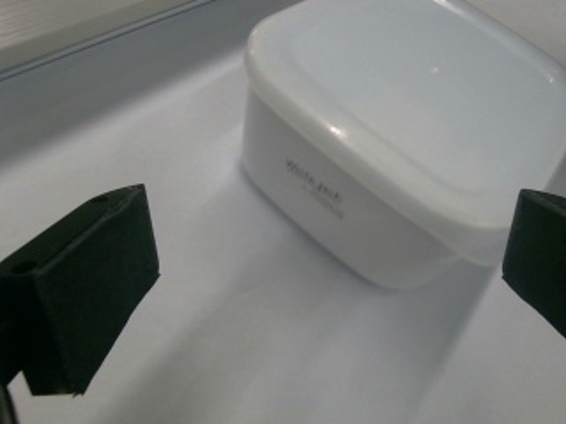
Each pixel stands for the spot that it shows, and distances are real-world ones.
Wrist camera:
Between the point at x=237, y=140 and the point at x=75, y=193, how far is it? 75mm
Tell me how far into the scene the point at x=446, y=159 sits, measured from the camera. 120mm
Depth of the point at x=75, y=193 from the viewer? 160mm
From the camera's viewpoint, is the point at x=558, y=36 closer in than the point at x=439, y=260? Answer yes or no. no
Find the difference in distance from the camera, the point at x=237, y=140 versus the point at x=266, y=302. 42mm
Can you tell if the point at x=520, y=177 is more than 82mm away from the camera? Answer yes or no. yes
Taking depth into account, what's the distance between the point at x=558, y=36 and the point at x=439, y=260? 320mm
